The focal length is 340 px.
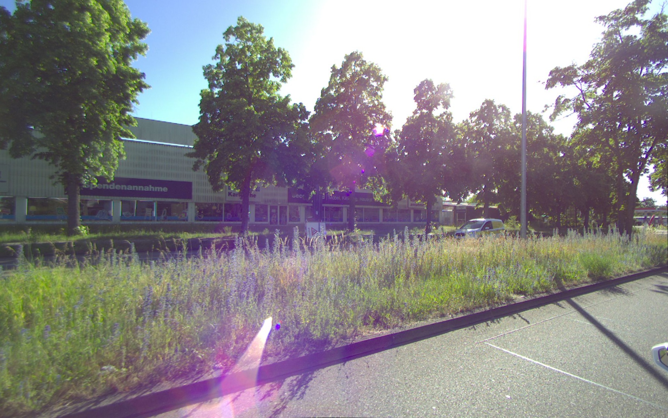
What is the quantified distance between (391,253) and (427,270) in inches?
30.0

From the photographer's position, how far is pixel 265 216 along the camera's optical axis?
34949 mm

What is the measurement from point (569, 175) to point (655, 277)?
52.0m

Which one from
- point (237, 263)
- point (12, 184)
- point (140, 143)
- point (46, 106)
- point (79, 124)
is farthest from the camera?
point (140, 143)

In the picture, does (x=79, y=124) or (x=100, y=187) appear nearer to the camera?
(x=79, y=124)

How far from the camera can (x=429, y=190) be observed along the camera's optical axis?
32.9 m

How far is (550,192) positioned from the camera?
173 feet

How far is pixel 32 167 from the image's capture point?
2470cm

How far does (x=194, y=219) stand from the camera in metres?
31.0

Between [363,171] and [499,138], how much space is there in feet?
56.1

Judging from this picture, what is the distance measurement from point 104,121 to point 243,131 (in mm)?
7672

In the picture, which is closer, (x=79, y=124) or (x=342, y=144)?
(x=79, y=124)

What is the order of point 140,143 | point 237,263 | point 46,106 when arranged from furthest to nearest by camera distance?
point 140,143, point 46,106, point 237,263

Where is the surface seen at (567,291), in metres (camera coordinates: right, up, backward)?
(4.40, -1.46, -6.51)

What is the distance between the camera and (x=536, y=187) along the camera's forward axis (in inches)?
1830

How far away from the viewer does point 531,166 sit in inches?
1954

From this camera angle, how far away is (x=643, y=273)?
29.3 ft

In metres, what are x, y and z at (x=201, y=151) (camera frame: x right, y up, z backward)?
(-9.24, 3.96, -23.39)

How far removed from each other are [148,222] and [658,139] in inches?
1263

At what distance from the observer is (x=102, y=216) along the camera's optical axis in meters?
27.1

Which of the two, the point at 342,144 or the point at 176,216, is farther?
the point at 176,216

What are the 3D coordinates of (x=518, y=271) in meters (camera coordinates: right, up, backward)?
(3.43, -1.09, -6.45)

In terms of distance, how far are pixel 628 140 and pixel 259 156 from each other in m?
19.7
